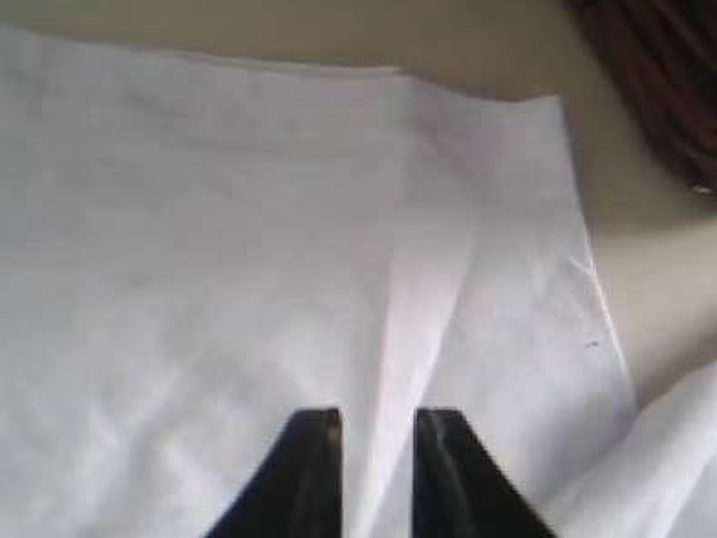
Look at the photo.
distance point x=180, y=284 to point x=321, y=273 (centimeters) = 3
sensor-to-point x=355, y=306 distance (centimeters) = 21
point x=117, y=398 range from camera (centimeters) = 20
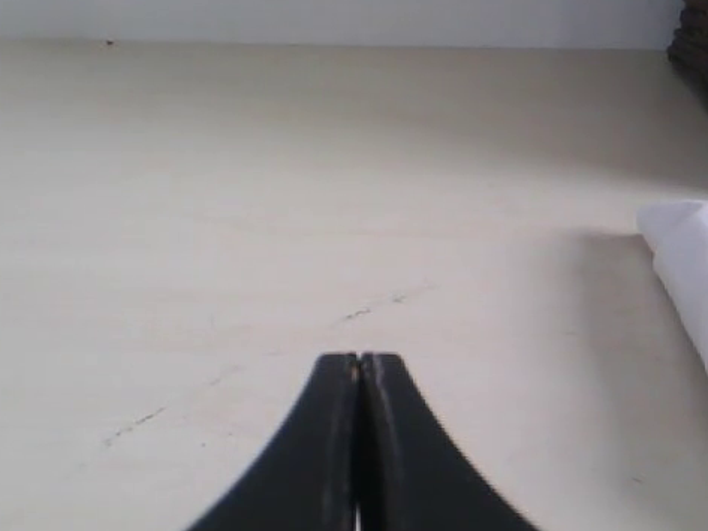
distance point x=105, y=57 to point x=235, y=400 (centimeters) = 42
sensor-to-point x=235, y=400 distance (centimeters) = 34
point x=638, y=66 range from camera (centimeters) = 62
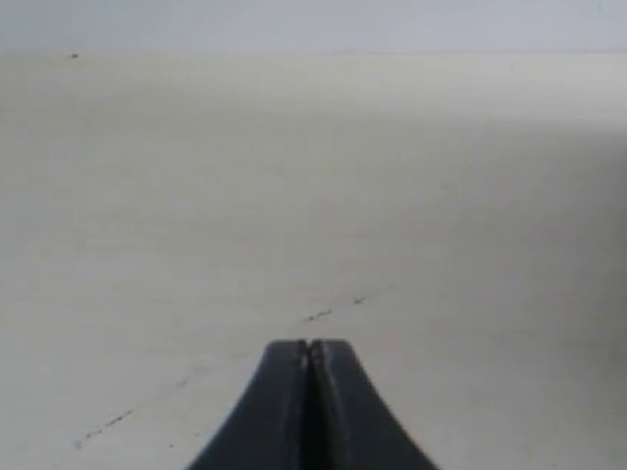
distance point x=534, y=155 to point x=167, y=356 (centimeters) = 30
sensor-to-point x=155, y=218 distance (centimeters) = 45
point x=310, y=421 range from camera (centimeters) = 10
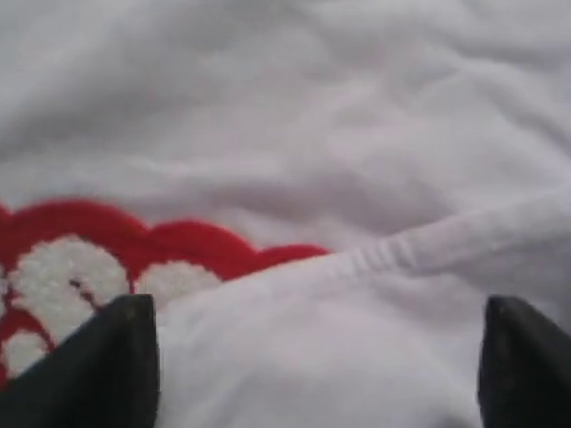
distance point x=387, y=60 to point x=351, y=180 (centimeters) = 3
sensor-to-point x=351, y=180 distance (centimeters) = 17
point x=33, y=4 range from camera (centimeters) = 18
